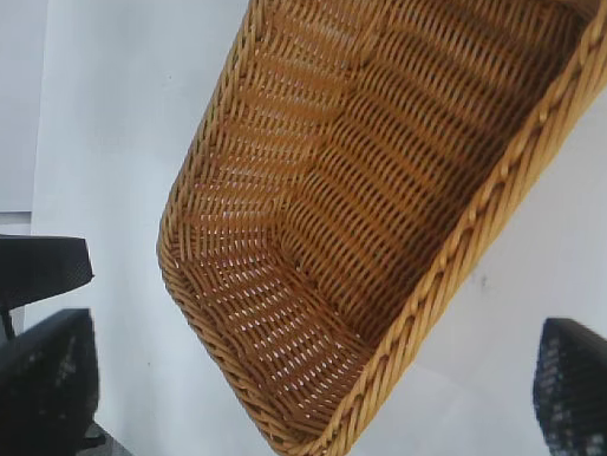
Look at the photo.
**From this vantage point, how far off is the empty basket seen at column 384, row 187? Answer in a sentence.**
That's 35.5 centimetres.

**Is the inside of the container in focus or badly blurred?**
Mostly in focus

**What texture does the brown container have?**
It has a woven, wicker-like texture.

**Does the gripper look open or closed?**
The gripper looks open, with its dark fingertips far apart at the left and right edges.

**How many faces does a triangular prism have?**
Five faces

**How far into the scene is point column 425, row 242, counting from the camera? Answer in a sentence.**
It's about 33.7 centimetres away.

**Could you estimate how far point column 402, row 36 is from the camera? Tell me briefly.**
Maybe 34.3 centimetres.

